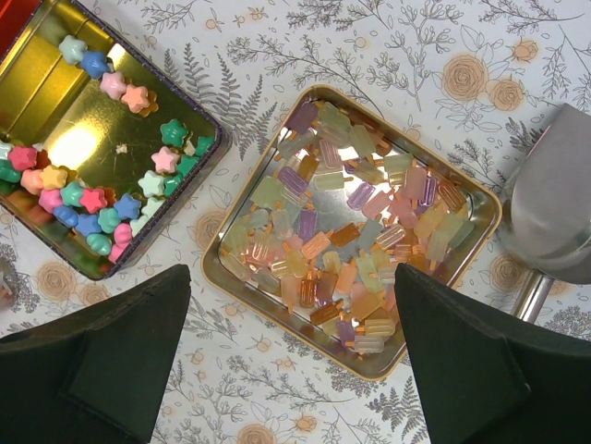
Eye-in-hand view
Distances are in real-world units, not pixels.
range the spot at pixel (320, 424) to the spot at pixel (215, 149)	287 mm
the spot at pixel (488, 218) vs the spot at pixel (77, 207) nearer	The spot at pixel (488, 218)
true distance the spot at pixel (124, 90) to the spot at pixel (566, 123)	389 mm
nearer of the spot at pixel (124, 90) and the spot at pixel (320, 424)	The spot at pixel (124, 90)
the spot at pixel (488, 218) to the spot at pixel (77, 207) dist	367 mm
